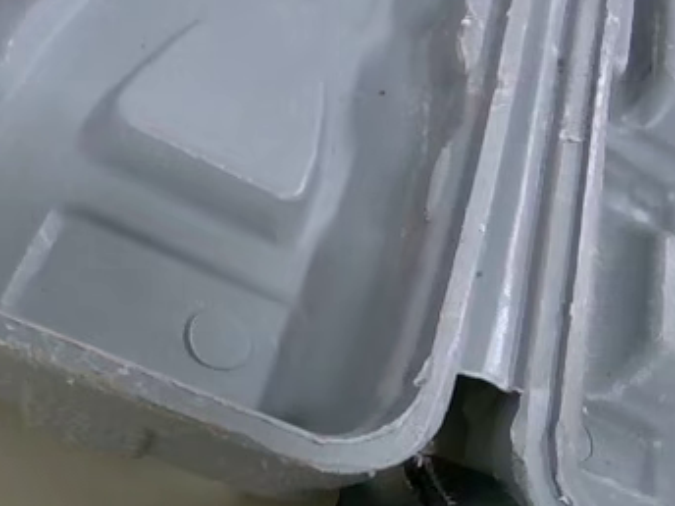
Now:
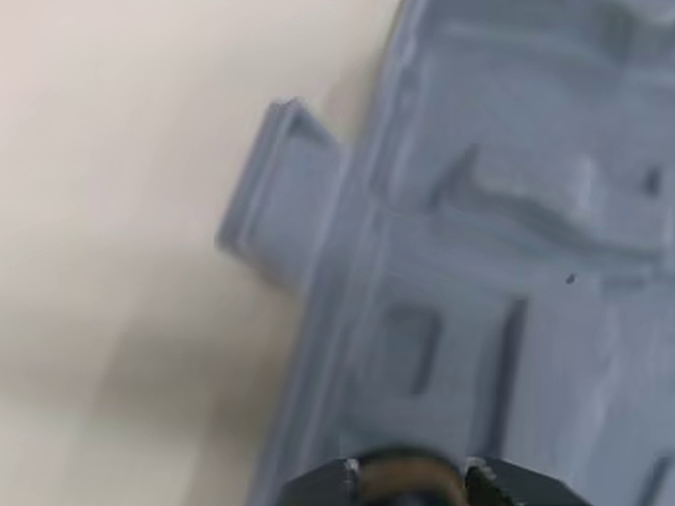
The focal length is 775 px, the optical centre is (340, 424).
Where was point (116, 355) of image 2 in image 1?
out of view
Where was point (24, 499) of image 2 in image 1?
out of view
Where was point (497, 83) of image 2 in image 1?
out of view
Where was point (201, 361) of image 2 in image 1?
out of view
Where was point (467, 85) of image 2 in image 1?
out of view
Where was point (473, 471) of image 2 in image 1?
on the gripper
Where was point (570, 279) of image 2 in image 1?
out of view
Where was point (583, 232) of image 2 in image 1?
out of view
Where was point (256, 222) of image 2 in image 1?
out of view
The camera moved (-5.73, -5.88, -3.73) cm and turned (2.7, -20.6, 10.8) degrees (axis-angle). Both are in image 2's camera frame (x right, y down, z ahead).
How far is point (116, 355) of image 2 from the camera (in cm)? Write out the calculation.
In image 1: out of view, so can't triangulate
Estimated depth ≈ 17.5 cm
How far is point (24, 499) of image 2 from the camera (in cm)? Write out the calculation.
In image 1: out of view, so can't triangulate
Estimated depth ≈ 16.2 cm
